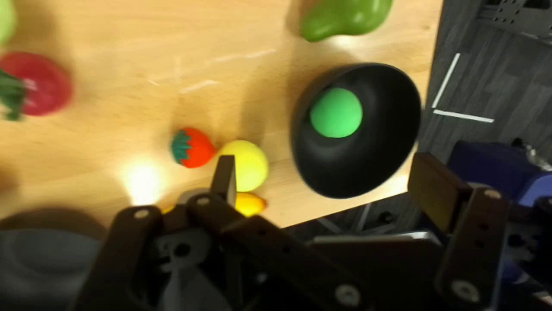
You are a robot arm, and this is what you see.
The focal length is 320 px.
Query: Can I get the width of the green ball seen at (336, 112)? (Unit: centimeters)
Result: 5.9 cm
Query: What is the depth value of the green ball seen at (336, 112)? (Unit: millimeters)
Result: 351 mm
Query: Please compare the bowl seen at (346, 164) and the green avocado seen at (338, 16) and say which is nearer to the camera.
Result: The green avocado
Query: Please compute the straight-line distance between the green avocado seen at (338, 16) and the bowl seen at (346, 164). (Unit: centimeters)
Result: 19.9 cm
